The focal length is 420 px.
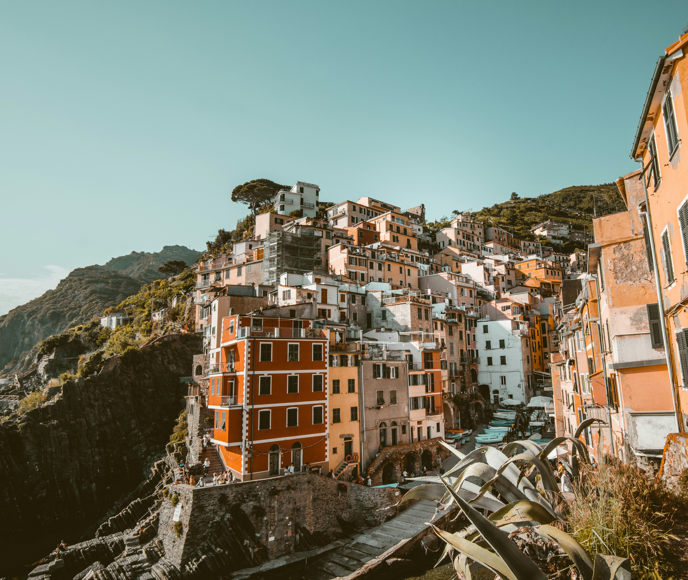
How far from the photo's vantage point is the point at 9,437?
4422cm

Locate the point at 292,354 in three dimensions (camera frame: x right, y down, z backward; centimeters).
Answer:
(-392, 491, -3203)

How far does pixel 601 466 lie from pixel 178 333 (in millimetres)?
57362

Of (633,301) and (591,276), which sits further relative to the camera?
(591,276)

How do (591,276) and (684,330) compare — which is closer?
(684,330)

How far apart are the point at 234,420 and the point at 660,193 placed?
26.3m

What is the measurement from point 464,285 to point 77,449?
5368 centimetres

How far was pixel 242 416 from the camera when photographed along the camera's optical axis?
28953 millimetres

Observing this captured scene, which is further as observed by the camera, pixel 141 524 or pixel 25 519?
pixel 25 519

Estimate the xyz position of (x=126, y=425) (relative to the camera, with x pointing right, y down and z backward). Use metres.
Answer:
(-26.33, 16.40, -50.88)

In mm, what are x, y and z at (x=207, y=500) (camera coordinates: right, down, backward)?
(-8353, 12901, -25781)

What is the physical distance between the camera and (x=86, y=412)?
161ft

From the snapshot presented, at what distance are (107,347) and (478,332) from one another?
54.6 m

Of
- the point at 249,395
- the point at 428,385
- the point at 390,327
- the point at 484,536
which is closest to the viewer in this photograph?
the point at 484,536

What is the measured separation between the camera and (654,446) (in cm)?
1217

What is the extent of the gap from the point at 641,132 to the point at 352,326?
3361 centimetres

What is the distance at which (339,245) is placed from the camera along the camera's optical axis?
60656 millimetres

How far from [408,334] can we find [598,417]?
90.9 ft

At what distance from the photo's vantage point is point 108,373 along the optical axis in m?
51.7

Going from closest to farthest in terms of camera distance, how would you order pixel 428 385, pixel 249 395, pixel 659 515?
pixel 659 515
pixel 249 395
pixel 428 385

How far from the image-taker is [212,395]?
32844 millimetres

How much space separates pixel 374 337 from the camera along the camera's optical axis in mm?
44094

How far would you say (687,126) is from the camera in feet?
27.2
